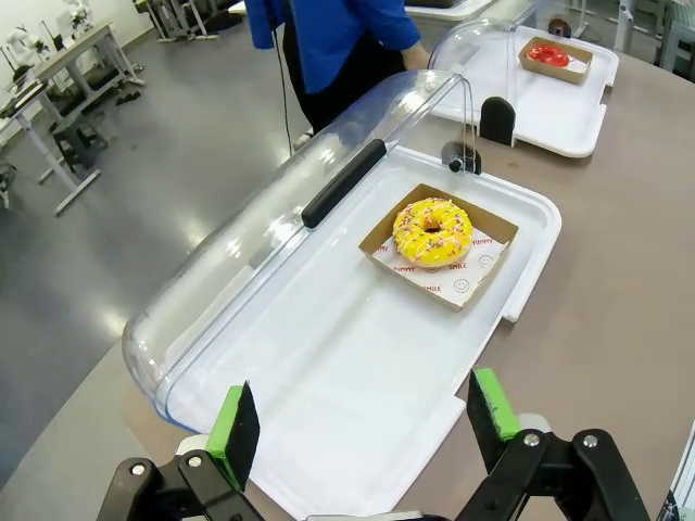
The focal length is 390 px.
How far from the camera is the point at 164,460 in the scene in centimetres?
38.4

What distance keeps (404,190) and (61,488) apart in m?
1.815

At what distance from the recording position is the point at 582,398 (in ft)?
1.091

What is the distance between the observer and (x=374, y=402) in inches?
14.70

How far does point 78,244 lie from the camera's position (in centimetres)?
206.0

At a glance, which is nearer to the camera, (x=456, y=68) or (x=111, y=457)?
(x=456, y=68)

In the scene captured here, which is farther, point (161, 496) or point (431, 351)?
point (431, 351)

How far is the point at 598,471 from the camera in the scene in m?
0.074

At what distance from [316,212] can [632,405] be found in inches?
14.50

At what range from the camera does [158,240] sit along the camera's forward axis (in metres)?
1.908

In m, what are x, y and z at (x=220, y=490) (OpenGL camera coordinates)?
(-0.030, -0.054, -0.080)

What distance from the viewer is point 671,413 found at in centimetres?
29.3

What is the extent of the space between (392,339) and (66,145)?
11.426 ft

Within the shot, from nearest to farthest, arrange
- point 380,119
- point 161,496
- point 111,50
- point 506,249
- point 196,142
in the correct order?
point 161,496 < point 380,119 < point 506,249 < point 196,142 < point 111,50

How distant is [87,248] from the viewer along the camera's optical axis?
2016 mm

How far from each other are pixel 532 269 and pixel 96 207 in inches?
104.87

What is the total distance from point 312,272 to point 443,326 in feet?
0.567

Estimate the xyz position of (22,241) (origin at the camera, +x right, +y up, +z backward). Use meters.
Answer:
(-2.497, 0.189, -2.286)

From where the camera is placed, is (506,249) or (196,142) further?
(196,142)

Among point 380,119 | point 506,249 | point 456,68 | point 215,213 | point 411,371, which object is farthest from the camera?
point 215,213

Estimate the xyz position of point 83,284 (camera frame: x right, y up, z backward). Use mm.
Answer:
(-1460, -105, -1838)

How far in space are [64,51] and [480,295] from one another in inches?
182.07

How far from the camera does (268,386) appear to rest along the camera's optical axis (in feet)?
1.328
